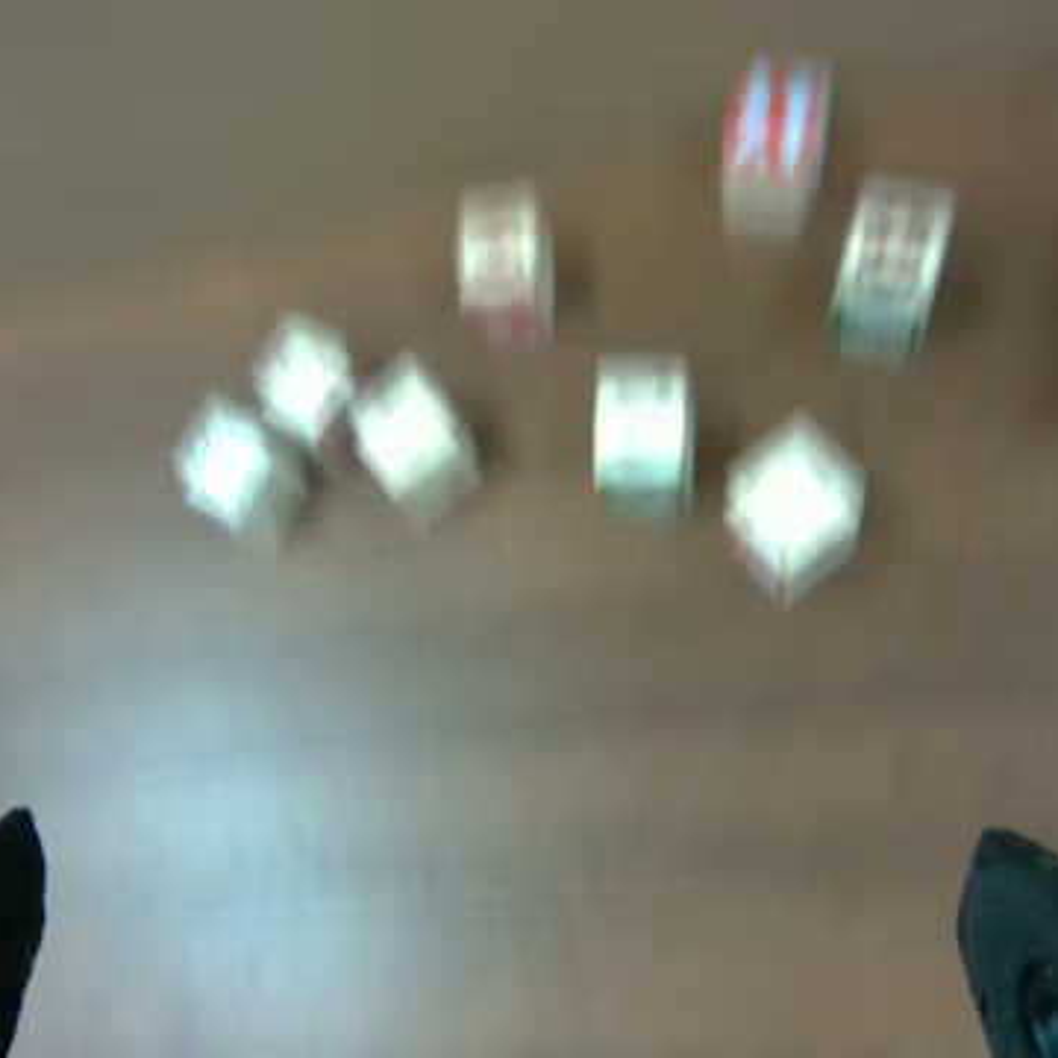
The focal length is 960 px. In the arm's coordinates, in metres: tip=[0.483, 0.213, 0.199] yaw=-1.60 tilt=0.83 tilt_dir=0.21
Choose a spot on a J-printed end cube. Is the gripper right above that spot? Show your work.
J-printed end cube: at (783, 104)
Where the gripper would land: (683, 891)
Error right in the image ≈ 0.055 m
Error up in the image ≈ 0.269 m
Image right, in the arm's axes = (cos(yaw), sin(yaw)) = (cos(-1.60), sin(-1.60)) = (-0.029, -1.000)
Image up, in the arm's axes = (-sin(yaw), cos(yaw)) = (1.000, -0.029)
Move = error right · image right + error up · image up = 0.055 · (-0.029, -1.000) + 0.269 · (1.000, -0.029) = (0.267, -0.063) m
Target = tip + move = (0.483, 0.213) + (0.267, -0.063) = (0.750, 0.150) m
Distance to move = √(0.267² + (-0.063)²) = 0.274 m
Lined up (within 0.02 m)? 0.274 ≥ 0.02, so no
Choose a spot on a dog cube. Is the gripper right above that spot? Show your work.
Dog cube: at (645, 395)
Where the gripper would land: (683, 891)
Error right in the image ≈ 0.000 m
Error up in the image ≈ 0.154 m
Image right, in the arm's axes = (cos(yaw), sin(yaw)) = (cos(-1.60), sin(-1.60)) = (-0.029, -1.000)
Image up, in the arm's axes = (-sin(yaw), cos(yaw)) = (1.000, -0.029)
Move = error right · image right + error up · image up = 0.000 · (-0.029, -1.000) + 0.154 · (1.000, -0.029) = (0.154, -0.004) m
Target = tip + move = (0.483, 0.213) + (0.154, -0.004) = (0.637, 0.209) m
Distance to move = √(0.154² + (-0.004)²) = 0.154 m
Lined up (within 0.02 m)? 0.154 ≥ 0.02, so no
